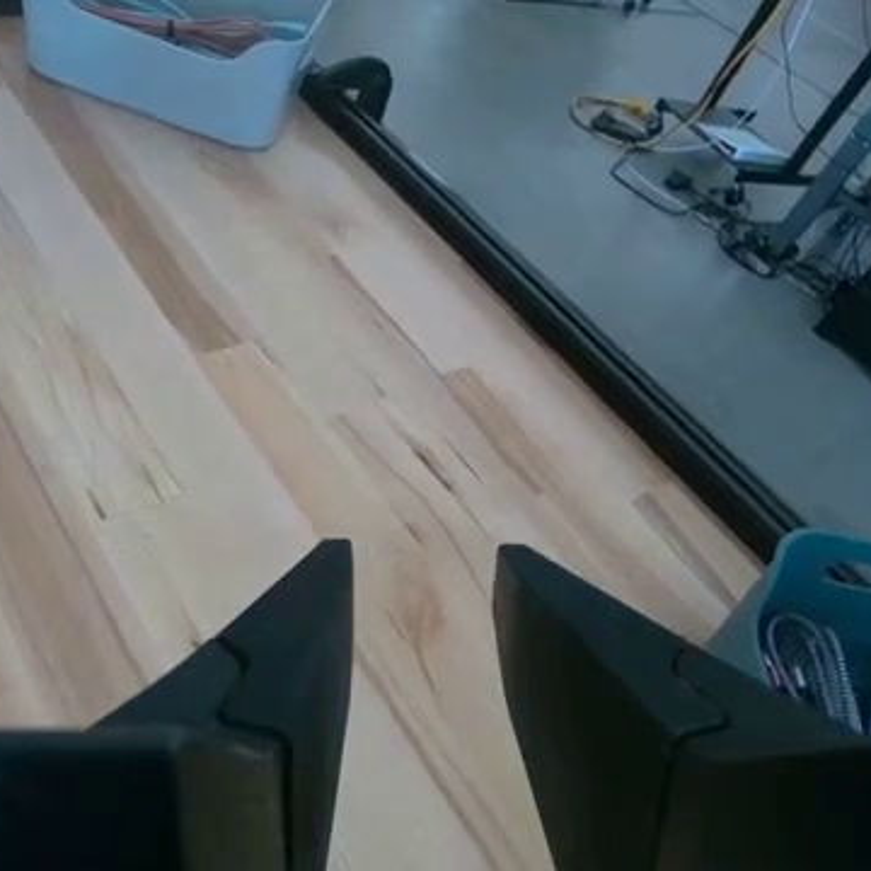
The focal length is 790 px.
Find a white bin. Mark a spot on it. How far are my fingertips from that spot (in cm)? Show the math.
Where the fingertips would meet: pixel (428, 575), depth ≈ 10.9 cm
White bin: pixel (218, 95), depth ≈ 53.5 cm
Forward = object depth - fingertip depth = 53.5 - 10.9 = 42.6 cm
Right of the fingertips ≈ -10.1 cm
Down from the fingertips ≈ -25.3 cm
Distance = sqrt(forward^2 + right^2 + down^2) = sqrt(42.6^2 + (-10.1)^2 + (-25.3)^2) = 50.6 cm
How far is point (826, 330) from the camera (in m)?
2.667
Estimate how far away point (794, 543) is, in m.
0.333
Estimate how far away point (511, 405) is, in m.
0.462
